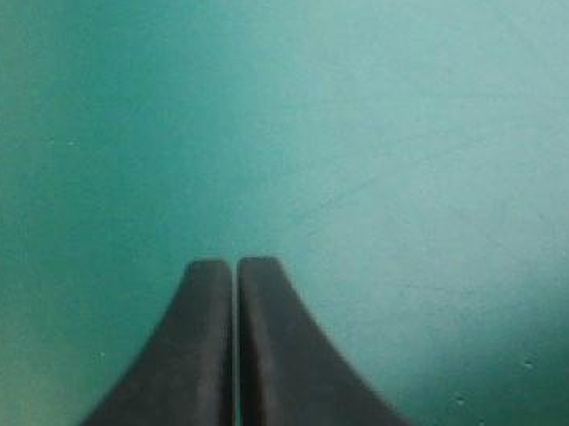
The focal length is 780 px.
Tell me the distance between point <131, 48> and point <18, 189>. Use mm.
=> 70 millimetres
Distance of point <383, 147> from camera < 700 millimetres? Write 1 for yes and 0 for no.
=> 1
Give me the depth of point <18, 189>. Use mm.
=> 297 millimetres
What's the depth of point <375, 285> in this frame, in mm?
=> 305 millimetres
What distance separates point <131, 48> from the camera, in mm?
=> 302 millimetres
